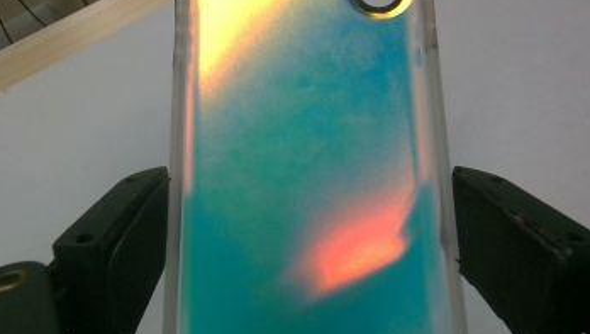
Along the camera's viewing axis, the case at (x=307, y=173) is 8.8cm out.
Weighing the spot at pixel (x=524, y=175) against the spot at pixel (x=178, y=250) for camera distance, the nearer is the spot at pixel (x=178, y=250).
From the viewpoint of this photo, the spot at pixel (x=538, y=150) is 19.4cm away.
